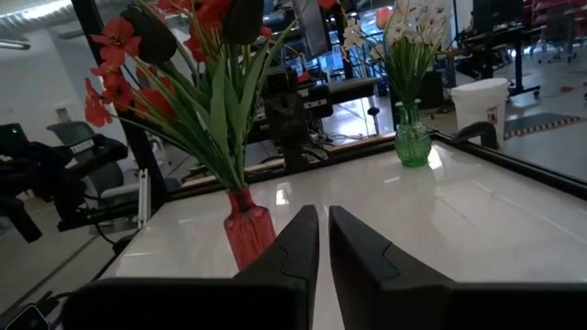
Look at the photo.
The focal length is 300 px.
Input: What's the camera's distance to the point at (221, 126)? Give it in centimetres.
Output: 30.9 cm.
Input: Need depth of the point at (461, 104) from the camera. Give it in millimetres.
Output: 2812 mm.
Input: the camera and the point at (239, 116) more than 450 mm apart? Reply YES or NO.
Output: NO.
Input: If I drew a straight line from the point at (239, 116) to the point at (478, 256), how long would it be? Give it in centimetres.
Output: 31.1 cm.
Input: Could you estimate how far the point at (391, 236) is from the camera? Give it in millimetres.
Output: 415 mm.
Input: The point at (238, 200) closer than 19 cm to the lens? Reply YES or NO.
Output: NO.
